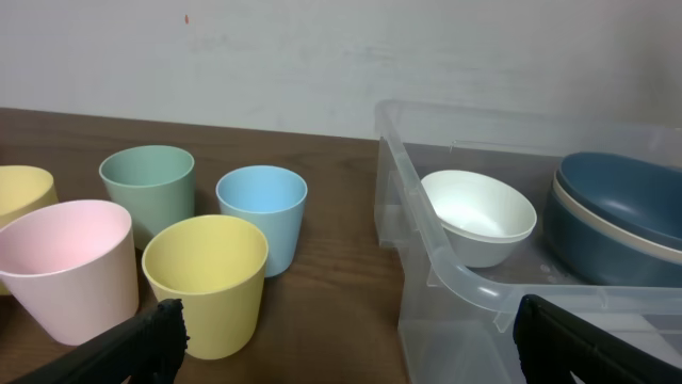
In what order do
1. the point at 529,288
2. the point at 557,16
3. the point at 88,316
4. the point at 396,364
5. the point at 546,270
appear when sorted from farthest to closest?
the point at 557,16 → the point at 546,270 → the point at 396,364 → the point at 88,316 → the point at 529,288

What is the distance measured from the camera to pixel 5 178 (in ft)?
0.903

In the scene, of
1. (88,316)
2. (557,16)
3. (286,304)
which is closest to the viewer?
(88,316)

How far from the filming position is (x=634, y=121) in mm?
598

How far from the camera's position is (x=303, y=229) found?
39.2 centimetres

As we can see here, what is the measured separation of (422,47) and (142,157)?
1.386 ft

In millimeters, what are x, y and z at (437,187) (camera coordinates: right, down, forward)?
(108, -7, 399)

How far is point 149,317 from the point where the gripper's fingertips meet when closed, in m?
0.047

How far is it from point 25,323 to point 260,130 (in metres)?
0.418

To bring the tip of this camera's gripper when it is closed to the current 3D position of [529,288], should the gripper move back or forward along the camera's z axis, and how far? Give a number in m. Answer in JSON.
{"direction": "forward", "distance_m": 0.061}

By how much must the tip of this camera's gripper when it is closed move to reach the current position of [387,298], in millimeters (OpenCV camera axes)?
(42, 63, 224)

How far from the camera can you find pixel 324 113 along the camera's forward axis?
1.949ft

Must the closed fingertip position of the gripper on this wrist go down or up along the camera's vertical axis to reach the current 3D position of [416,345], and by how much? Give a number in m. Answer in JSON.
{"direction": "down", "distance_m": 0.074}

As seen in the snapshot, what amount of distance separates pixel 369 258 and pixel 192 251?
0.576 ft

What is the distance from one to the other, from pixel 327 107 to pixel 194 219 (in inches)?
15.06

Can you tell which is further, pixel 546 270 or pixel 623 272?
pixel 546 270

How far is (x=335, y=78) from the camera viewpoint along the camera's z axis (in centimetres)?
56.2

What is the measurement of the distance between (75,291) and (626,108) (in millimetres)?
779

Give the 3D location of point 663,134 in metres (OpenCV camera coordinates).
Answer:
(0.382, -0.069, 0.408)

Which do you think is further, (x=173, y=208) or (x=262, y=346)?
(x=173, y=208)

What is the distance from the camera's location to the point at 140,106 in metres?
0.586

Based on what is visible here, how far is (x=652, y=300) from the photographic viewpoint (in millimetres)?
161

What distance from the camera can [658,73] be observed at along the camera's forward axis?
1.825 feet

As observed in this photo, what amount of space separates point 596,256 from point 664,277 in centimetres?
4.9

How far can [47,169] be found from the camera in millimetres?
442

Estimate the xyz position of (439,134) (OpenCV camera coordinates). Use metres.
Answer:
(0.108, -0.065, 0.389)
